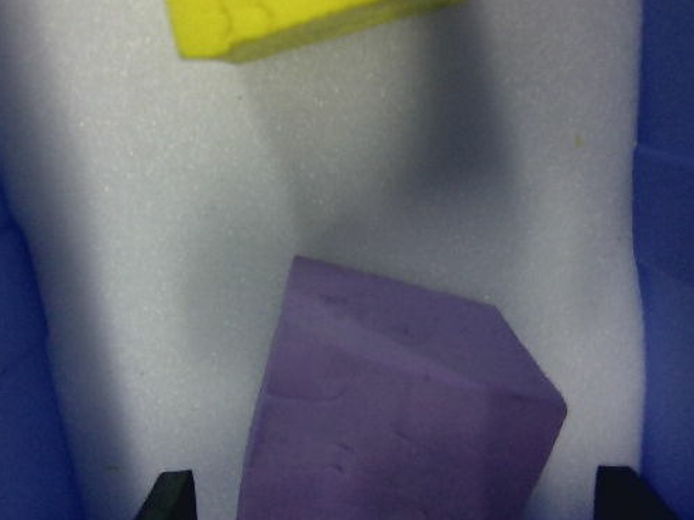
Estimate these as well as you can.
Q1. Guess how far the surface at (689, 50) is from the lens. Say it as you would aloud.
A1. Fifteen centimetres.

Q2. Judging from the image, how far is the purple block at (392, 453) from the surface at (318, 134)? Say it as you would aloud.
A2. Eight centimetres.

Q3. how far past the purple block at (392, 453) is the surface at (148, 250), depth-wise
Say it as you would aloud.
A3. Four centimetres.

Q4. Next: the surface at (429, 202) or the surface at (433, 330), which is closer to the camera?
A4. The surface at (433, 330).

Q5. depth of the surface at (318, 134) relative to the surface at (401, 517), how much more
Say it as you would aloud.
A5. Three centimetres.

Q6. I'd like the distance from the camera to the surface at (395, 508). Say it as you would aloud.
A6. Fourteen centimetres.

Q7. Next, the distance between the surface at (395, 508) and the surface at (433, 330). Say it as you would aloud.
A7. Four centimetres.

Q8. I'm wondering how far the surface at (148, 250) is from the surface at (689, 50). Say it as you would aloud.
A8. Fourteen centimetres.

